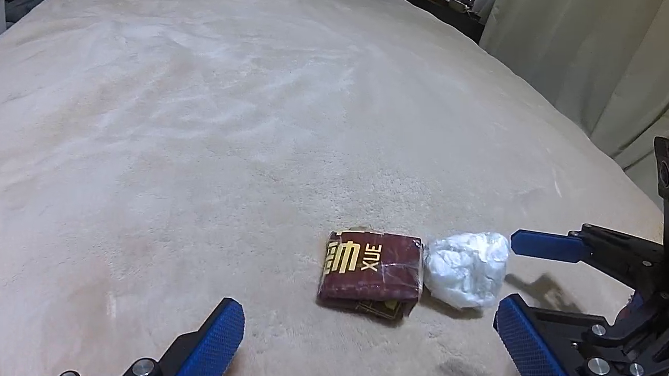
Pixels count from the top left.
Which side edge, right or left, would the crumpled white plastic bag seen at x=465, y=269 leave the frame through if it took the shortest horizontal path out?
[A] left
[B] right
B
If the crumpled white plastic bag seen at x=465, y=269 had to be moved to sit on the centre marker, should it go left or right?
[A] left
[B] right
A
